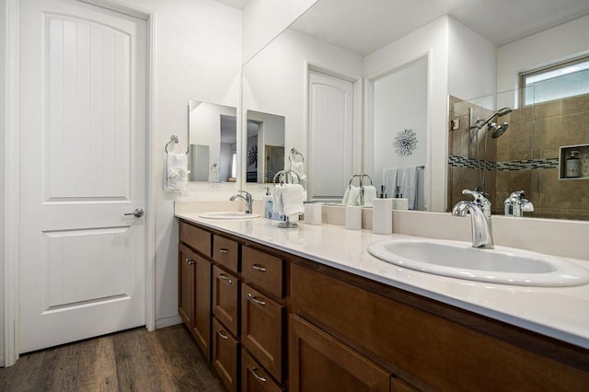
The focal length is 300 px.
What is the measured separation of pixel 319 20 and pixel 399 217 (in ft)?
4.09

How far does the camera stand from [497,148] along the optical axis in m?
1.02

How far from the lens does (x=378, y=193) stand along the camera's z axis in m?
1.45

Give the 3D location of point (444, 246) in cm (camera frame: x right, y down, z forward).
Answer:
(50, 17, 102)

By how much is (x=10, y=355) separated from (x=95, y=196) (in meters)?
1.01

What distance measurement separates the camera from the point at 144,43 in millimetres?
2223

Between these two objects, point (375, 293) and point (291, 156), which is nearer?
point (375, 293)

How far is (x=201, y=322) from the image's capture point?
1.73m

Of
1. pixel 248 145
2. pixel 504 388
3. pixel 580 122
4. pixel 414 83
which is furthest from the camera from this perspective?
pixel 248 145

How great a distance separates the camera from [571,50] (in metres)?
0.87

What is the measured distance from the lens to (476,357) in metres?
0.50

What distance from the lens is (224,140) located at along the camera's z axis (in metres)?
2.49

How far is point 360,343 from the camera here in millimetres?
722

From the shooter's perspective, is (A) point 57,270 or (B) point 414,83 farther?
(A) point 57,270

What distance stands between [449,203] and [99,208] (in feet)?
7.00

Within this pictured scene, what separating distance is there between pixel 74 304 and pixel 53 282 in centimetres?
19

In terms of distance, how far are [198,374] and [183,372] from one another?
0.30 ft

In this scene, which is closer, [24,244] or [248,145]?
[24,244]

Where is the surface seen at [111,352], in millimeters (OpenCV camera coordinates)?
(-1132, 972, 1877)

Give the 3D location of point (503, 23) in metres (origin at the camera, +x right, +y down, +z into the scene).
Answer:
(0.71, -0.58, 1.02)

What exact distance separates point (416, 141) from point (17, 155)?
2.22 metres

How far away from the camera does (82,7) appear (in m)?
2.01

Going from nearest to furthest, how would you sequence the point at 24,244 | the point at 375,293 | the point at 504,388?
the point at 504,388, the point at 375,293, the point at 24,244
